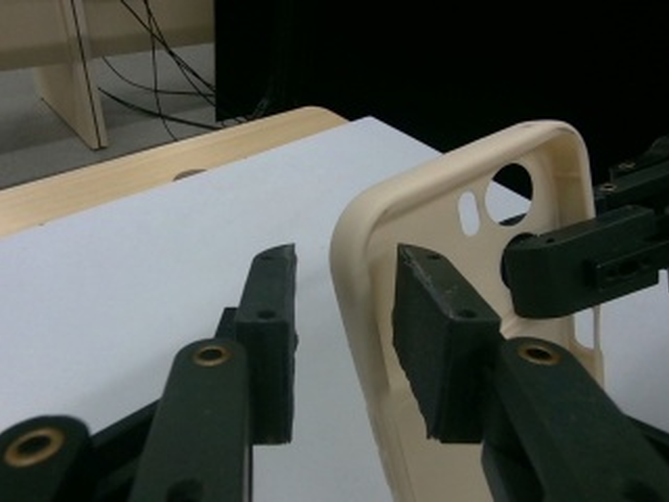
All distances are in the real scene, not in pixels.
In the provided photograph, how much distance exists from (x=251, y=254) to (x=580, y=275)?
0.27 metres

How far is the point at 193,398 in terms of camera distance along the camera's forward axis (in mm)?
62

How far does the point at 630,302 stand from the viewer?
0.38 meters

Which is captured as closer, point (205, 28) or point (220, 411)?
point (220, 411)

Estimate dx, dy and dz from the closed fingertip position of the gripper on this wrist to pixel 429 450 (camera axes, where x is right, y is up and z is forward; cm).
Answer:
(2.5, -5.1, 2.1)

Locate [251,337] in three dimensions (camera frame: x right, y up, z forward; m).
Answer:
(-0.014, -0.015, 0.077)

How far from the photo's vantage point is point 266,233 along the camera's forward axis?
0.38 meters

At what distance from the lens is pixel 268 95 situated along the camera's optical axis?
1.47 m

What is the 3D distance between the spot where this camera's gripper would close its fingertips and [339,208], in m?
0.32

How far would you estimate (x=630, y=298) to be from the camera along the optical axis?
1.269 ft

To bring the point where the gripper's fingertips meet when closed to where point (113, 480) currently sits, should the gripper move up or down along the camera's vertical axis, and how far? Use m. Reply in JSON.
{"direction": "down", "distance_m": 0.026}

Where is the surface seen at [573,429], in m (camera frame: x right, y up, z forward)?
(0.028, -0.021, 0.055)

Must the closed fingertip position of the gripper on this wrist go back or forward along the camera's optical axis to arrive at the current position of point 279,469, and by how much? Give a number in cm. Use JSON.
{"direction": "forward", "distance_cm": 12.2}

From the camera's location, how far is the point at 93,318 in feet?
0.94

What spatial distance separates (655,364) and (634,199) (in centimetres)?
24.6

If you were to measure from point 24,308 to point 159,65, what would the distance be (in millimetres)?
1997

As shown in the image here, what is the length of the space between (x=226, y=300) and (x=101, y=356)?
8.8 cm

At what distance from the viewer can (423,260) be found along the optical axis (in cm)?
9.1

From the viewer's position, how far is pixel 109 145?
166.0 cm

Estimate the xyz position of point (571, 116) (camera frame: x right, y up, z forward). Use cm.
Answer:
(46.1, 26.3, 90.7)

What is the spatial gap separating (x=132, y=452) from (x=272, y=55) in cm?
147.7

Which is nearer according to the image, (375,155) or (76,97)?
(375,155)

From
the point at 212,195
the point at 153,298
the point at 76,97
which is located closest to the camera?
the point at 153,298

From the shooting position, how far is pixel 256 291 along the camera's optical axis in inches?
3.43

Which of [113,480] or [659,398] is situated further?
[659,398]

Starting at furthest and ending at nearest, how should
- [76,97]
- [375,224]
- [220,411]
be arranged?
[76,97]
[375,224]
[220,411]

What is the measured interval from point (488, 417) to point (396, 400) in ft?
0.18
